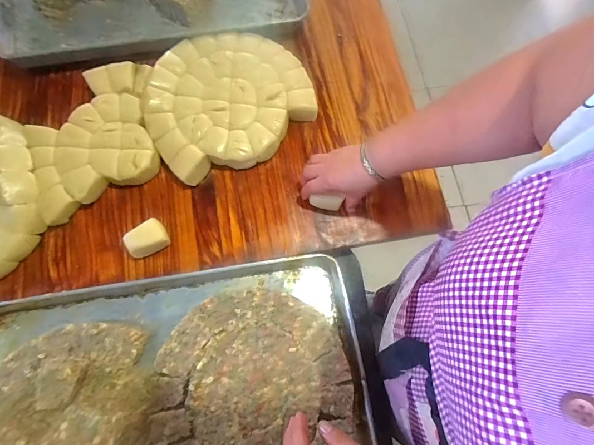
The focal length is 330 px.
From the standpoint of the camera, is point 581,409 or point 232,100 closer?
point 581,409

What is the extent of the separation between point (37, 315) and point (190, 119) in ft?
1.38

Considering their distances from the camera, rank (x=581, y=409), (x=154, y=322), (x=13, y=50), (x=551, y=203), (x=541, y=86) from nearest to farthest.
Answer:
(x=581, y=409) < (x=551, y=203) < (x=541, y=86) < (x=154, y=322) < (x=13, y=50)

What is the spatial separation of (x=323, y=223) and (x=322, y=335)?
189 mm

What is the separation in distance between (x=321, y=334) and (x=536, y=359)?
0.38 m

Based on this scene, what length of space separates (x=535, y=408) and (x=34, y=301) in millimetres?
649

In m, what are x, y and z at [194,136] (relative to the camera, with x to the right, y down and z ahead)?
(-0.181, -0.151, 0.581)

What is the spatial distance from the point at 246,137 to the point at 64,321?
441 millimetres

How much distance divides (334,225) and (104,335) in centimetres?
40.9

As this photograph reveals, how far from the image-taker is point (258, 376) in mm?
508

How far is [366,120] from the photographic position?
650mm

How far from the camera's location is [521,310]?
185 mm

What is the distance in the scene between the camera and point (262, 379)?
0.51 m

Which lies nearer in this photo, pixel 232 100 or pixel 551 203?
pixel 551 203

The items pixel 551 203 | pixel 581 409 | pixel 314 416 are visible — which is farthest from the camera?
pixel 314 416

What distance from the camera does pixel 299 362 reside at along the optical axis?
1.673ft

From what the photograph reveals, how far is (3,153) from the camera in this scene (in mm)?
543

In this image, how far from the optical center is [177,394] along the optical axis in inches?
19.42

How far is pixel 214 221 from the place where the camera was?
23.12 inches

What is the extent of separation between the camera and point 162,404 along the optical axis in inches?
19.31

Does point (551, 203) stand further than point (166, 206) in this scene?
No

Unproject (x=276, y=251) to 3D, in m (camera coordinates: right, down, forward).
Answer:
(-0.036, 0.051, 0.577)

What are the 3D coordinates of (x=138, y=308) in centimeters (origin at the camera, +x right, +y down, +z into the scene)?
(-27.3, 14.9, 57.3)
